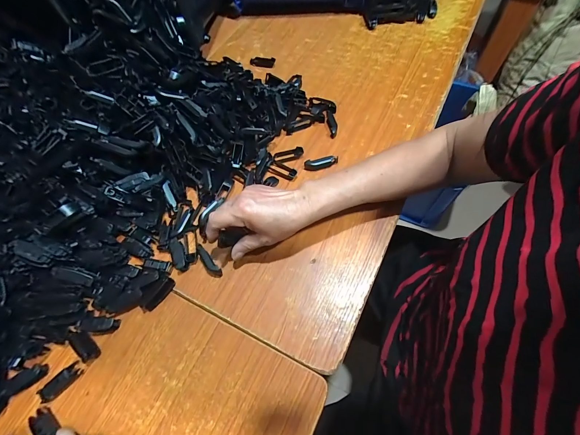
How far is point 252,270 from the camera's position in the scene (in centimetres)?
39.2

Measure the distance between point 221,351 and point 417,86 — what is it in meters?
0.56

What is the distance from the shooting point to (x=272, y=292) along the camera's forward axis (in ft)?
1.23

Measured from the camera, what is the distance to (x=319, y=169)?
18.04 inches

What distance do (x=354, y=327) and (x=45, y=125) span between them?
50.7 cm

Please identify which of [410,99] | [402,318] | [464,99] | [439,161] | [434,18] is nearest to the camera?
[439,161]

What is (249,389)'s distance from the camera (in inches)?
12.86

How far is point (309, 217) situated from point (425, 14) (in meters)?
0.57

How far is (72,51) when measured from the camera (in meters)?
0.47

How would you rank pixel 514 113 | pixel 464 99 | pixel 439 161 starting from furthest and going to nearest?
1. pixel 464 99
2. pixel 439 161
3. pixel 514 113

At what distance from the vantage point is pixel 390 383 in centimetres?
39.7

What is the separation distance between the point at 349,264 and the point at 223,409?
0.757 feet

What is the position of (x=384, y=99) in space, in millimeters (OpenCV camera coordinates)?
(179, -221, 519)

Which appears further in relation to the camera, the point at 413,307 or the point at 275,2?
the point at 275,2

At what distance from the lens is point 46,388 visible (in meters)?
0.34

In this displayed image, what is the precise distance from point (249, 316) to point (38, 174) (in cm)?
33.1

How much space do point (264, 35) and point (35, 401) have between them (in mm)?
741

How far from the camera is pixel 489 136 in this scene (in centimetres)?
28.5

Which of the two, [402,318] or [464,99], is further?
[464,99]

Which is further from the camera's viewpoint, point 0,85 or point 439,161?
point 0,85

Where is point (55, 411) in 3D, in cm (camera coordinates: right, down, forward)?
(-27.4, 22.9, 33.8)

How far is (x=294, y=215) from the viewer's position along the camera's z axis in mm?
341

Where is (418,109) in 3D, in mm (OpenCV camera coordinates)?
(234, -196, 497)
